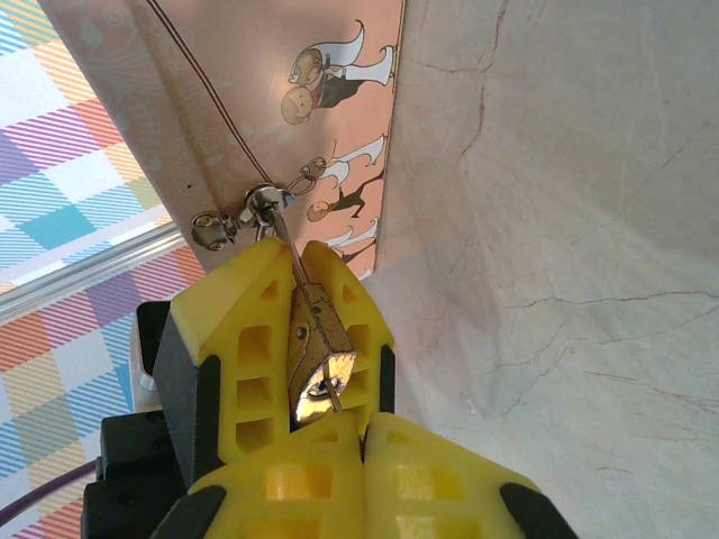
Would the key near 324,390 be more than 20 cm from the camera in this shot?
no
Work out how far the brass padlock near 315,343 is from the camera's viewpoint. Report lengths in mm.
112 mm
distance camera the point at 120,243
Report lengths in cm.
85.4 cm
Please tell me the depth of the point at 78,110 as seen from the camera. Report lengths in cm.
58.5 cm
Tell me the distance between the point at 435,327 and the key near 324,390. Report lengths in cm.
11.5 cm
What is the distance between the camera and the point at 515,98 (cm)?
10.5 cm
